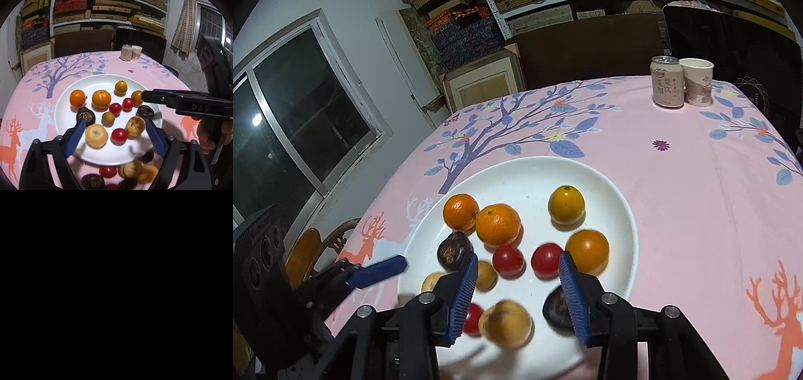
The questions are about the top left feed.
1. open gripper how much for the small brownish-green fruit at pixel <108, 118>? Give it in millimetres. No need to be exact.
Roughly 27 mm
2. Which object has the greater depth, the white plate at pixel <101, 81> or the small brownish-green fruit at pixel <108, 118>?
The white plate
